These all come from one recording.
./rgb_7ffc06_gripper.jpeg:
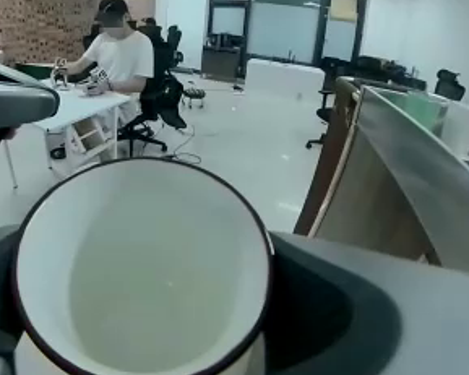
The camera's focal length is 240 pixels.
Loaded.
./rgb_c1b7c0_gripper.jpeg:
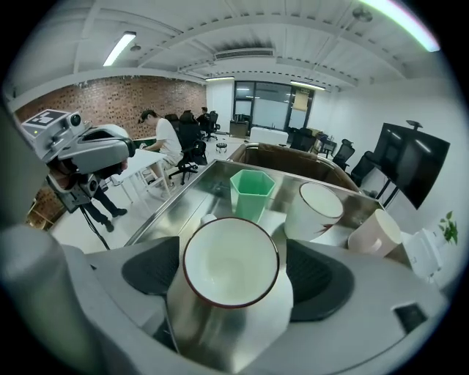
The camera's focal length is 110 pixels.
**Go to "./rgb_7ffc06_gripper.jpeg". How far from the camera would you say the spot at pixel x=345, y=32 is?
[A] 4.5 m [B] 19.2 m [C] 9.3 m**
[A] 4.5 m

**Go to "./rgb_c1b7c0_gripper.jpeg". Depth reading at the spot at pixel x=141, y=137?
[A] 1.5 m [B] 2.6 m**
[B] 2.6 m

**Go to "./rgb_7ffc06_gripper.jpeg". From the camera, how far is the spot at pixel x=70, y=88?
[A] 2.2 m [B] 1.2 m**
[B] 1.2 m

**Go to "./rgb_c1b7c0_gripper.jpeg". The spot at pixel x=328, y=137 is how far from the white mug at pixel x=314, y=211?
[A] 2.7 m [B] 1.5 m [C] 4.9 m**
[C] 4.9 m

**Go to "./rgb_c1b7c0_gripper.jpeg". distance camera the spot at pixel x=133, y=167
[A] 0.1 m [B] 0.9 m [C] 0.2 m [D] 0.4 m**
[B] 0.9 m

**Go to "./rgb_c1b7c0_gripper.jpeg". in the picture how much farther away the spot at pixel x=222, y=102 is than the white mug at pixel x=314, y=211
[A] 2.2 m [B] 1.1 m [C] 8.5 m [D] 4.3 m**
[D] 4.3 m

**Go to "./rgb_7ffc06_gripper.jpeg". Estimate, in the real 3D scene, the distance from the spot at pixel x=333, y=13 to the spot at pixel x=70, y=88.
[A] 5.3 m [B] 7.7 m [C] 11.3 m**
[A] 5.3 m

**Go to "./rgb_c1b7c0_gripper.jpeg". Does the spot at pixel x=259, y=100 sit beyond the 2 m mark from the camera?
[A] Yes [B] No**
[A] Yes

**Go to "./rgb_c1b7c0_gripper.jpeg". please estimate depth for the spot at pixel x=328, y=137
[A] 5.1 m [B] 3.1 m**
[B] 3.1 m

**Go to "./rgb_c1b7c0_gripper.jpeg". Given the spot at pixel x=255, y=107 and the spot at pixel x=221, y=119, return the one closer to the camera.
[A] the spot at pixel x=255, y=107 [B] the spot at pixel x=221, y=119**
[A] the spot at pixel x=255, y=107

